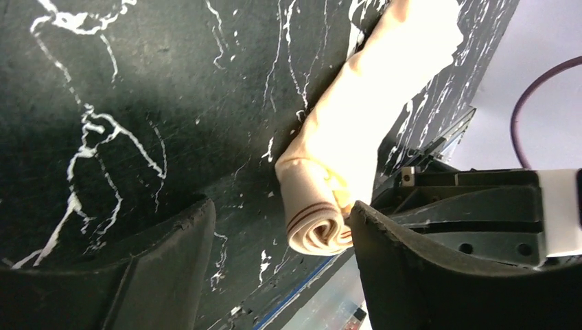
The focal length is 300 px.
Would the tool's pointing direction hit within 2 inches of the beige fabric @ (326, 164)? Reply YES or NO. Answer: YES.
